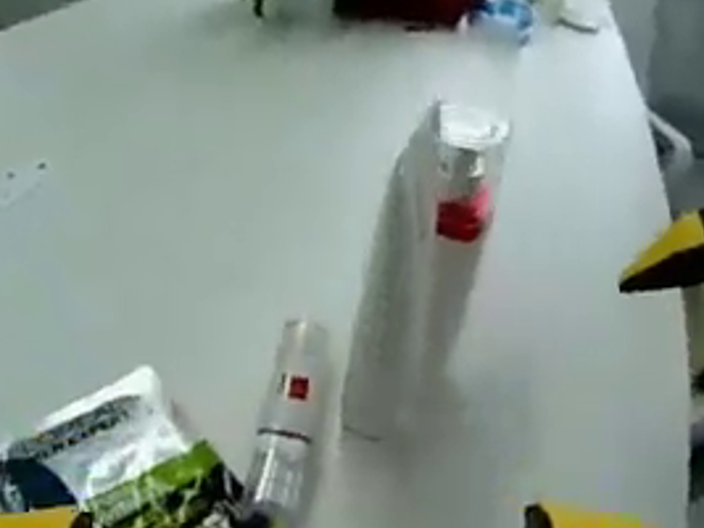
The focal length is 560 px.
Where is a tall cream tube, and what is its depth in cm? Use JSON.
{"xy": [394, 318], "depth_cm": 20.3}
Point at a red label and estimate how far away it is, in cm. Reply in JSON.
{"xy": [296, 389], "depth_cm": 28.7}
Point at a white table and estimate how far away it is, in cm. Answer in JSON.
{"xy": [98, 207], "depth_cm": 46.7}
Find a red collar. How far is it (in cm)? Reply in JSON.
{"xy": [460, 223], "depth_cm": 23.7}
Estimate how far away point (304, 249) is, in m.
0.427
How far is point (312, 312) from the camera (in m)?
0.373
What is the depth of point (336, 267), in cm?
41.0
